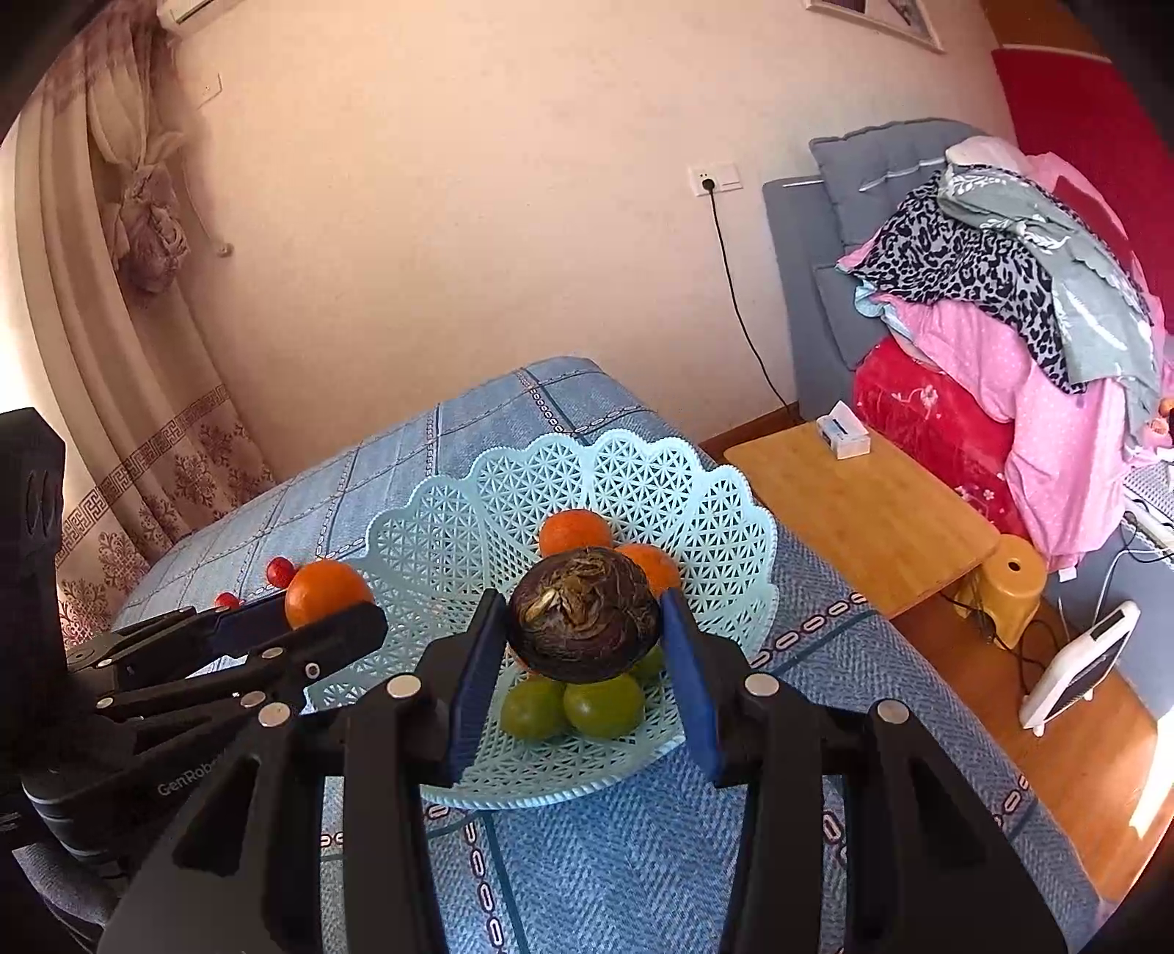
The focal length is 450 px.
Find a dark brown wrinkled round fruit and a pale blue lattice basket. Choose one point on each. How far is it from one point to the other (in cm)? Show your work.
Dark brown wrinkled round fruit: at (585, 607), depth ≈ 10.9 cm
Pale blue lattice basket: at (462, 538), depth ≈ 26.9 cm
Offset across the image ≈ 7.4 cm
Depth offset = 26.9 - 10.9 = 16.0 cm
Distance = sqrt(offset across the image^2 + depth offset^2) = sqrt(7.4^2 + 16.0^2) = 17.6 cm
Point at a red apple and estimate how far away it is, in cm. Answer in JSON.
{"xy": [279, 571], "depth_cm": 33.5}
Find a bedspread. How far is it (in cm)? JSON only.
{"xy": [629, 866], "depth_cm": 11.6}
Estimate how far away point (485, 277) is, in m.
1.091
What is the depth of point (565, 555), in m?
0.123
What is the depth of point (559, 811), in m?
0.141
